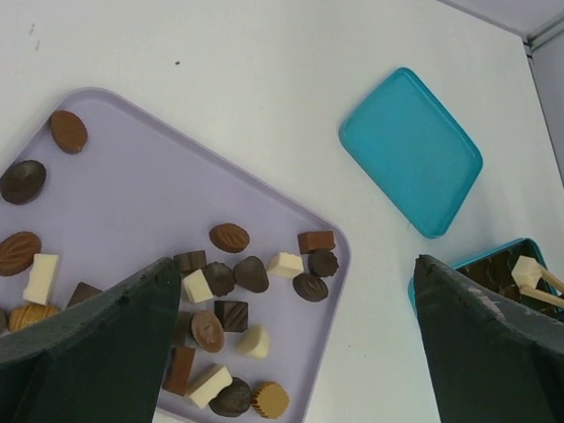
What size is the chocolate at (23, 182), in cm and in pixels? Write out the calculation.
Physical span ≈ 2.9 cm
Edge pixels: (14, 163), (32, 200)
Span in pixels = √((32 − 14)² + (200 − 163)²) = 41 px
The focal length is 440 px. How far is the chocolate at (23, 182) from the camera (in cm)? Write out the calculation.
Distance from the camera = focal length × physical span / span in pixels = 440 × 2.9 / 41 = 31.1 cm
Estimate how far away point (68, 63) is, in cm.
38.3
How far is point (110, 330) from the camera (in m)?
0.093
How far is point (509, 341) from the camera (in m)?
0.081
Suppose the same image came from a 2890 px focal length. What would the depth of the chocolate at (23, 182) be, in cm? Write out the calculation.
Distance from the camera = focal length × physical span / span in pixels = 2890 × 2.9 / 41 = 204.4 cm
